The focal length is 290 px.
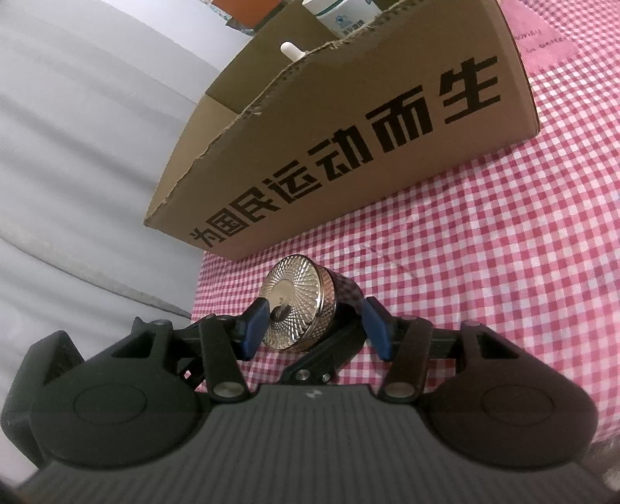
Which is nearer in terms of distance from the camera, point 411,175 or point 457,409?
point 457,409

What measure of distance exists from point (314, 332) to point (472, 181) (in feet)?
0.404

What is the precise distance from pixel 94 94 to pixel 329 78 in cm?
143.8

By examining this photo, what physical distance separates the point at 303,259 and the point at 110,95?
4.726 feet

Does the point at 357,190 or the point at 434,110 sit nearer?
the point at 434,110

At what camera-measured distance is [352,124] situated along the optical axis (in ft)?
0.454

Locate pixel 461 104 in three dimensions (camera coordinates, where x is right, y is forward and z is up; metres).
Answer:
(0.071, 0.119, 0.065)

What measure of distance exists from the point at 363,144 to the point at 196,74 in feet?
4.803

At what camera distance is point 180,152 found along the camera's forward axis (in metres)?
0.298

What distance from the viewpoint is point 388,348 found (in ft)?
0.302

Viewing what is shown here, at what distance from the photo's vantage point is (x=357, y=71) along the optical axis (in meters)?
0.110

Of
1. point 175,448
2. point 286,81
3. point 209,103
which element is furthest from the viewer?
point 209,103

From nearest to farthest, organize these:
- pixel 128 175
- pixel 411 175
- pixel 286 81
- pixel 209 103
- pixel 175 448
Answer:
1. pixel 175 448
2. pixel 286 81
3. pixel 411 175
4. pixel 209 103
5. pixel 128 175

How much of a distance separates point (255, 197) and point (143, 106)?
52.64 inches

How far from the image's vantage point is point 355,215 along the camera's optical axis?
0.700ft

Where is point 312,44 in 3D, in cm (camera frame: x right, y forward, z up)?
(-0.3, 28.3, 22.1)

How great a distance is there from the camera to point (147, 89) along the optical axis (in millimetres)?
1138

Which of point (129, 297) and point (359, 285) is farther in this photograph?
point (129, 297)

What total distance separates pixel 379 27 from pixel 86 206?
1.233 m

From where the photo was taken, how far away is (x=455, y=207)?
0.154 metres

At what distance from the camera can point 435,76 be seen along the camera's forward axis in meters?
0.107

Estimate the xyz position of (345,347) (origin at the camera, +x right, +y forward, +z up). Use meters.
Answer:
(0.015, 0.135, -0.054)

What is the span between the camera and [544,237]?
0.109m
